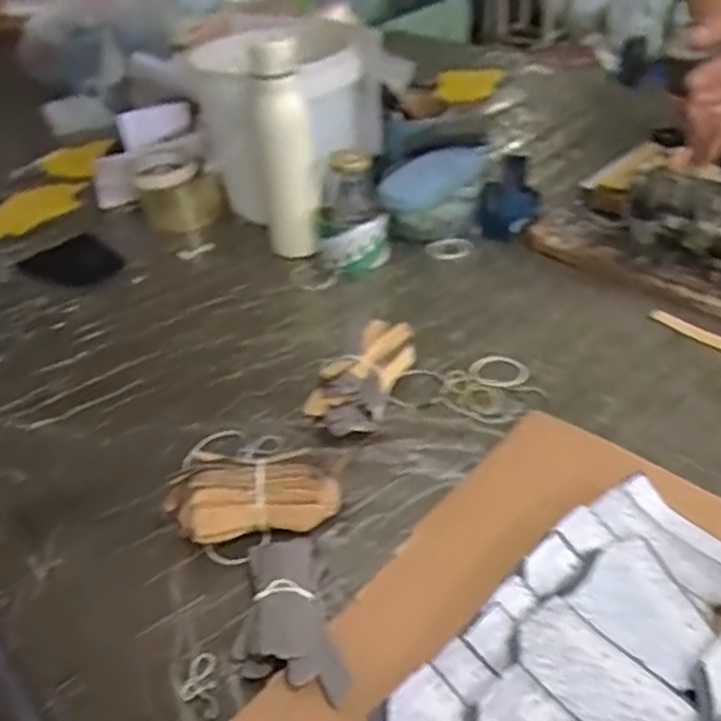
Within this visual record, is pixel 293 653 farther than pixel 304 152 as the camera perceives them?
No

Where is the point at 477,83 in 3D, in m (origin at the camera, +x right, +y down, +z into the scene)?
(0.209, -0.495, 1.233)

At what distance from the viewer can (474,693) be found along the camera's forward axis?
384 mm

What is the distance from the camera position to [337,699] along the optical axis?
398 mm

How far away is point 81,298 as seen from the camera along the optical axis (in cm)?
80.3

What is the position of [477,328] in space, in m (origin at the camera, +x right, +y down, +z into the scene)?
(0.120, -0.033, 0.704)

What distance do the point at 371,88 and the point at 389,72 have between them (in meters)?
0.036

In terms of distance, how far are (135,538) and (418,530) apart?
0.684 feet

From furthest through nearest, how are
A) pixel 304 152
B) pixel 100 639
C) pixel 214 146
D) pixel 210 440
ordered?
pixel 214 146 > pixel 304 152 > pixel 210 440 > pixel 100 639

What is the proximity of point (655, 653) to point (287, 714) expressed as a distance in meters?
0.213

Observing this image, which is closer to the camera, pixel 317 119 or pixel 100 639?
pixel 100 639

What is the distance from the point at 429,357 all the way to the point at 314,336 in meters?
0.126

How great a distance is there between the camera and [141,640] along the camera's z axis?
44.5 centimetres

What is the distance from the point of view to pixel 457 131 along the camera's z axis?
825 mm

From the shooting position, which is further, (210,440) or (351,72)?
(351,72)

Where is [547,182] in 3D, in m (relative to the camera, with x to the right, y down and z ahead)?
(0.272, -0.259, 1.005)

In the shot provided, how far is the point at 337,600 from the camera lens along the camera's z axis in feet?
1.532

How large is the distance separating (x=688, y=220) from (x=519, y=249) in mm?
191

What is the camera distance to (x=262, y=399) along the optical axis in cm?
66.3

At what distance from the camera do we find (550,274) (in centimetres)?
76.8

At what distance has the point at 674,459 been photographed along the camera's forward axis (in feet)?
1.771

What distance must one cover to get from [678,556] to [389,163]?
2.016 feet

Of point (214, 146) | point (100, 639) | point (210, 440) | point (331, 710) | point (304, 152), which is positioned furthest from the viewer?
point (214, 146)
